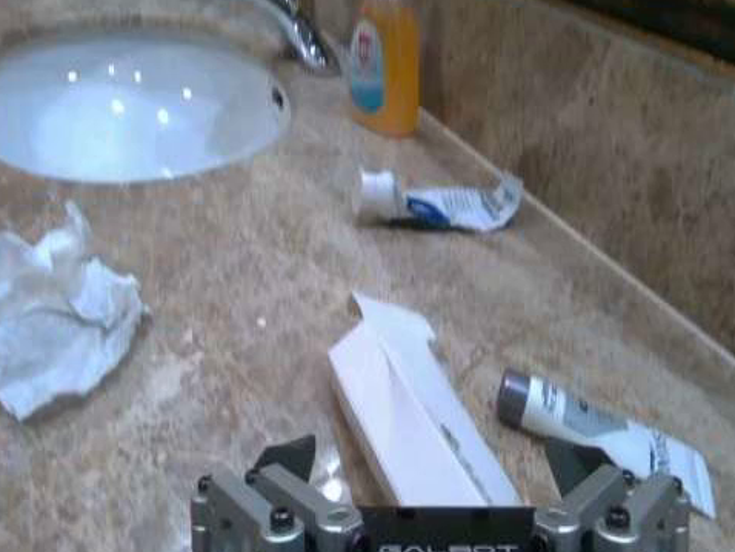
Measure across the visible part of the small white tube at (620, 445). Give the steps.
Physical size ~ 11.7 cm
Opposite edges: (500, 390), (711, 486)
Size in the image = sqrt((711 - 500)**2 + (486 - 390)**2) = 232 px
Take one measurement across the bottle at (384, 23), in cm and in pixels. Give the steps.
Physical size ~ 6.1 cm
Opposite edges: (357, 23), (415, 23)
Size in the image = 415 - 357 = 58 px
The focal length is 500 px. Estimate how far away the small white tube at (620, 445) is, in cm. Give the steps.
Depth = focal length * physical size / size in the image = 500 * 11.7 / 232 = 25.2 cm
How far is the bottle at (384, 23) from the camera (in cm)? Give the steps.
Depth = focal length * physical size / size in the image = 500 * 6.1 / 58 = 52.6 cm
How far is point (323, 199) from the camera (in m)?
0.430
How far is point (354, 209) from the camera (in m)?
0.414
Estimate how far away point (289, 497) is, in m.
0.140
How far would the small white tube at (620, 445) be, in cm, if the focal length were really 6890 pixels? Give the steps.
Depth = focal length * physical size / size in the image = 6890 * 11.7 / 232 = 347.5 cm
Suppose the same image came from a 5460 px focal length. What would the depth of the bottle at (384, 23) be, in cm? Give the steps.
Depth = focal length * physical size / size in the image = 5460 * 6.1 / 58 = 574.2 cm
